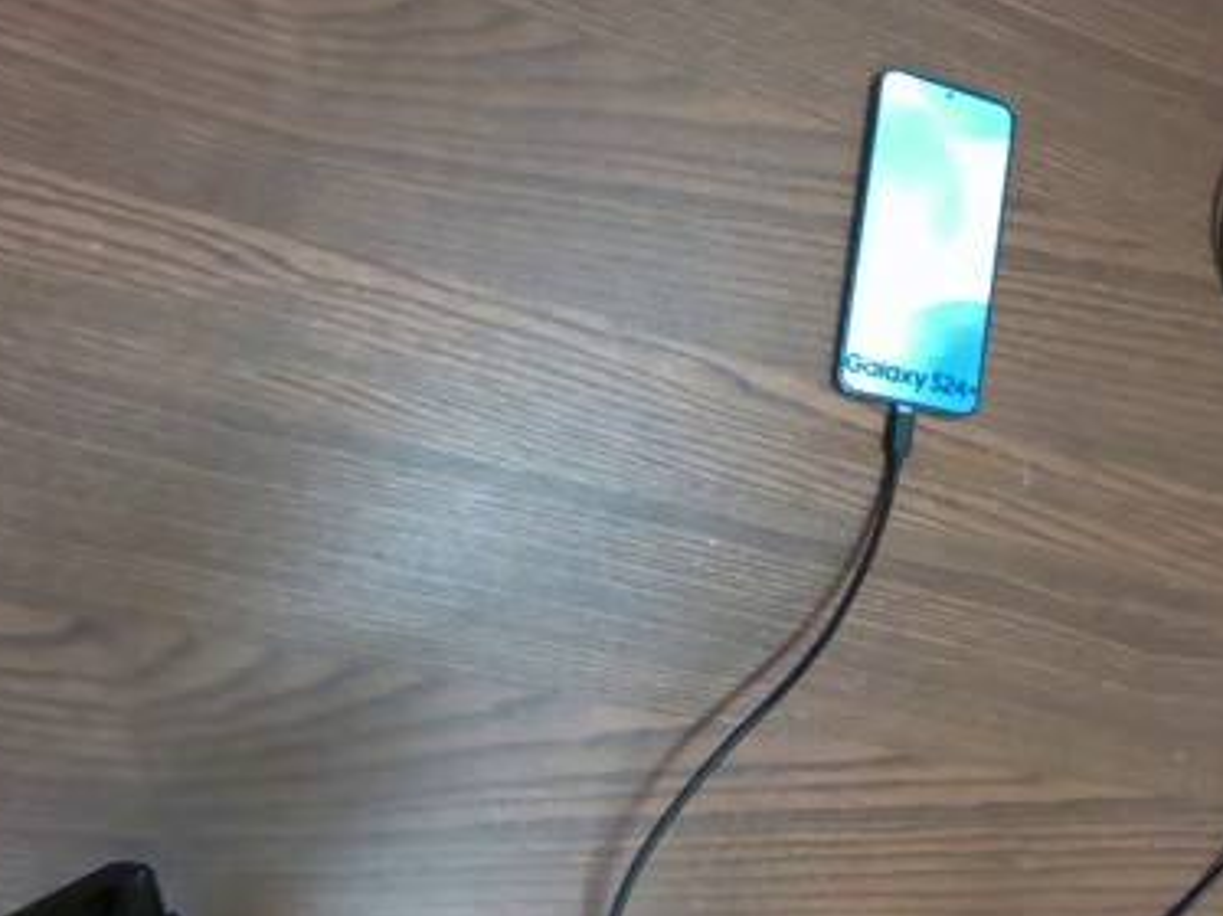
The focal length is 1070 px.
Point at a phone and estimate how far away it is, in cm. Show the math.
Pixel: (940, 135)
Endpoints: (906, 405), (947, 84)
Size in pixels = sqrt((947 - 906)^2 + (405 - 84)^2) = 324 px
Real size: about 15.5 cm
Depth = focal length * real size / size in pixels = 1070 * 15.5 / 324 = 51.2 cm
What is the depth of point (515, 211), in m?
0.448
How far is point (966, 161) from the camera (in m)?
0.507
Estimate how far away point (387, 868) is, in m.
0.433
